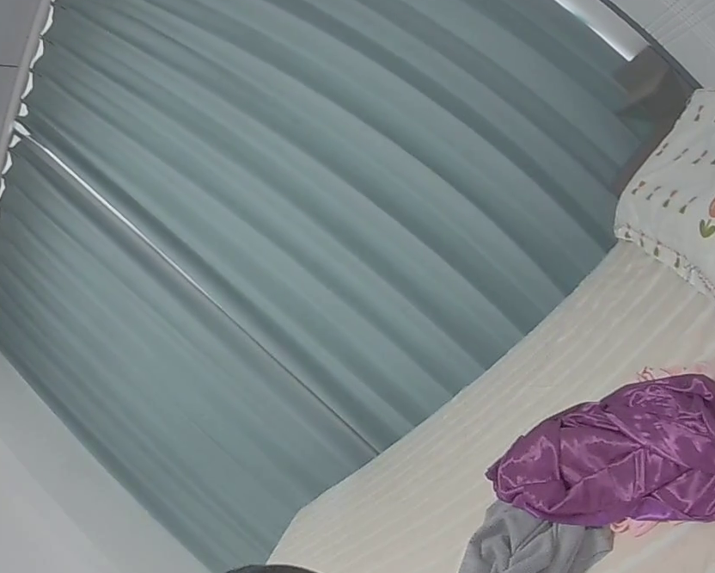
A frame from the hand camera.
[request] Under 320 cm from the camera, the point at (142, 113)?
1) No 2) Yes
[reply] 2
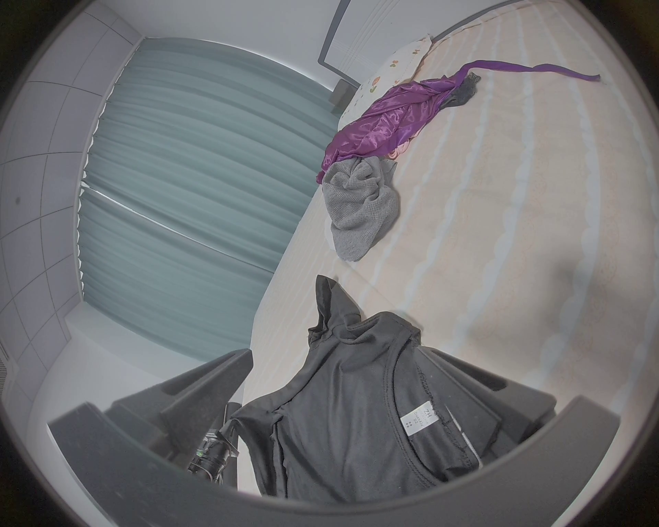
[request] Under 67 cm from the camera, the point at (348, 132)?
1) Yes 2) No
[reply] 1
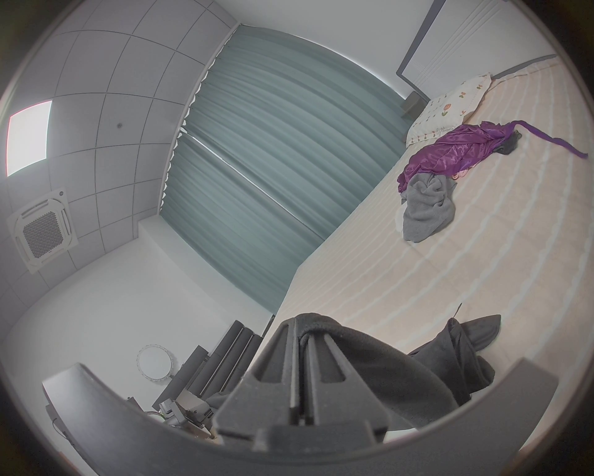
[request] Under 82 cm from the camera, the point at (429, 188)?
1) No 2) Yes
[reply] 2
